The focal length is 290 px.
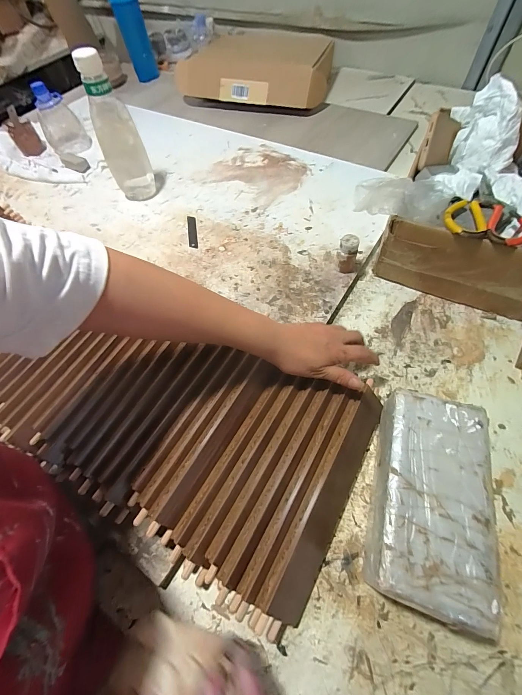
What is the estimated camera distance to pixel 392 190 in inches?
15.63

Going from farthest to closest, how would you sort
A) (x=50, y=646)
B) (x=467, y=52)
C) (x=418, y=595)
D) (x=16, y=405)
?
(x=467, y=52)
(x=16, y=405)
(x=418, y=595)
(x=50, y=646)

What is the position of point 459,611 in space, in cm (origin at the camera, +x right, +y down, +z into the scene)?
(16.7, 22.1, 24.3)

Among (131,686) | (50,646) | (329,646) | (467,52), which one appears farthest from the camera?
(467,52)

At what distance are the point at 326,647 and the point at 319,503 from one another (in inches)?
5.01

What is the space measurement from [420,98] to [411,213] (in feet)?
2.523

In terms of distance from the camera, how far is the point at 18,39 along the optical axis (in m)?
1.400

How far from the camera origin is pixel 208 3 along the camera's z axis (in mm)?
1202

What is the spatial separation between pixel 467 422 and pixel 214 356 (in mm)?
303

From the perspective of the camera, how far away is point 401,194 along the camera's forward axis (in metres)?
0.396

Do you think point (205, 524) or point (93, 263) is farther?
point (205, 524)

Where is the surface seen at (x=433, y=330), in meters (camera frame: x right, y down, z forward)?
(0.274, -0.027, 0.460)

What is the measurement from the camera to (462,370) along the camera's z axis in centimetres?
42.2

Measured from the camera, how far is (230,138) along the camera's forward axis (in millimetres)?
771

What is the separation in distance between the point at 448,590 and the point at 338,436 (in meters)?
0.156

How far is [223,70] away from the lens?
825mm

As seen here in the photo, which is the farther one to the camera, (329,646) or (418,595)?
(329,646)

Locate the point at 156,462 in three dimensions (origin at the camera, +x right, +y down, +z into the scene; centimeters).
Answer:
(-11.6, 12.7, 31.9)

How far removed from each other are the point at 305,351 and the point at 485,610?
26.9cm

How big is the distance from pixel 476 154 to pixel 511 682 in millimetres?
683

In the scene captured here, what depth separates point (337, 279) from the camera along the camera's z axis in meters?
0.500

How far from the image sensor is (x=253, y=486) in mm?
318

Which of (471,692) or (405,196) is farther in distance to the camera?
(405,196)
